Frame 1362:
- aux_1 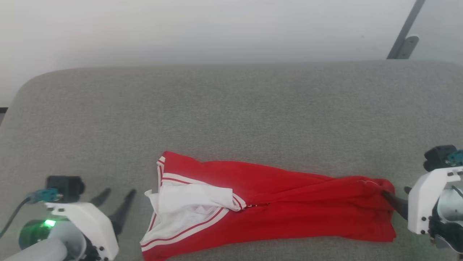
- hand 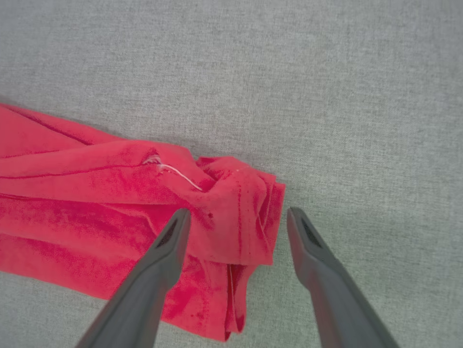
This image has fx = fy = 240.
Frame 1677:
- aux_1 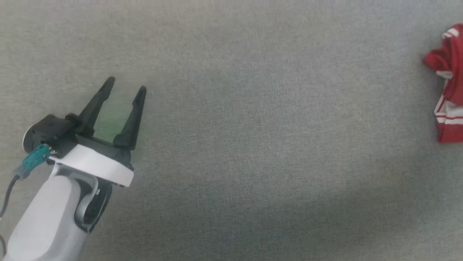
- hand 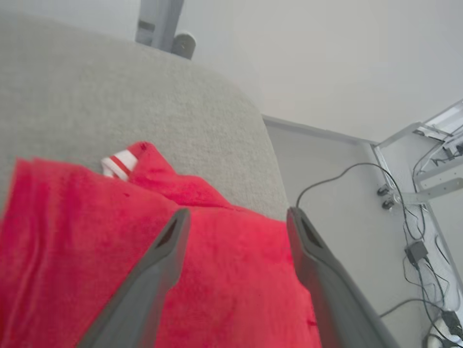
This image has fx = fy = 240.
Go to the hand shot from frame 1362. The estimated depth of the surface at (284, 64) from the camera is 15.5 cm.
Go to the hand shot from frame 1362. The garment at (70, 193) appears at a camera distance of 14.6 cm.
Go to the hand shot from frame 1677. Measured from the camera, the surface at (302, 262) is 8.1 cm away.
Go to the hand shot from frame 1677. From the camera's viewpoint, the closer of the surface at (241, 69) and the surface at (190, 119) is the surface at (190, 119).
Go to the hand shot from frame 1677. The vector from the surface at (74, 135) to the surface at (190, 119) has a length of 10.7 cm.
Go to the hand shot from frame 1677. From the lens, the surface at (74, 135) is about 18.0 cm away.
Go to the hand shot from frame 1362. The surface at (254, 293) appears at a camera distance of 14.5 cm.
